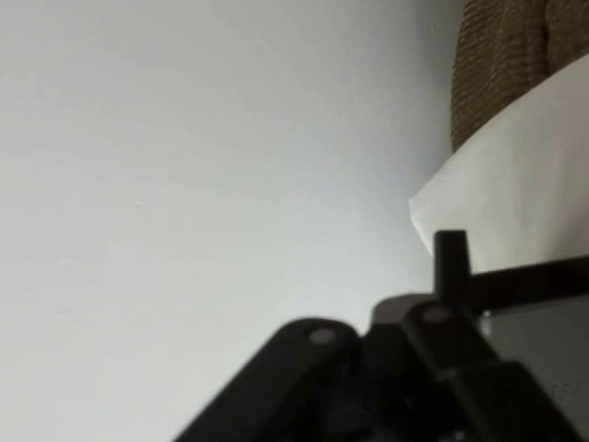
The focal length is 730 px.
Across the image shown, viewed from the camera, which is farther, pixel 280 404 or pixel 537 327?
pixel 537 327

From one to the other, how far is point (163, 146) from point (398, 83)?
0.131 metres

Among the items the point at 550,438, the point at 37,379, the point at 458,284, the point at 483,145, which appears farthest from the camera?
the point at 37,379

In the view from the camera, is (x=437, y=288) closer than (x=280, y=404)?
No

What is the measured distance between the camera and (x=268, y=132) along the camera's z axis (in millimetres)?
395

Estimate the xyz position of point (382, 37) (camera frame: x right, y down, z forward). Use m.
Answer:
(0.049, -0.103, 0.410)

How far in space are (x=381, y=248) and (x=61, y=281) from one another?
6.21 inches

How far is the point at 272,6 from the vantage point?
39.5cm

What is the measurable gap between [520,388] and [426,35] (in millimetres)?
349

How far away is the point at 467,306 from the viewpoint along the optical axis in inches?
5.12

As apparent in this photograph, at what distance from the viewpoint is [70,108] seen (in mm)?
371

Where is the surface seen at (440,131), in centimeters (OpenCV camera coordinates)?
(8.3, -5.1, 41.4)

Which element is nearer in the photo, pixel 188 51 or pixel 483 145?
pixel 483 145

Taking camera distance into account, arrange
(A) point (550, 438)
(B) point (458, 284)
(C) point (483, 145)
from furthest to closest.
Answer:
(C) point (483, 145) → (B) point (458, 284) → (A) point (550, 438)

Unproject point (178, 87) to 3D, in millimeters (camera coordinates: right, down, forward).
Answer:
(-57, -67, 384)

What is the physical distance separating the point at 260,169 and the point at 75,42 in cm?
10.5

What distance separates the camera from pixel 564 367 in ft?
0.534

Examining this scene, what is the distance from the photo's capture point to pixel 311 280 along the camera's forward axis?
395 mm

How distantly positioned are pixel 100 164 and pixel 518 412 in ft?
1.025

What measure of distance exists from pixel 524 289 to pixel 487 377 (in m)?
0.061

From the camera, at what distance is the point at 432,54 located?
0.416 m

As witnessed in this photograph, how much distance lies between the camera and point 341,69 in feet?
1.327

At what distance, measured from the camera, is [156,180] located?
381 millimetres
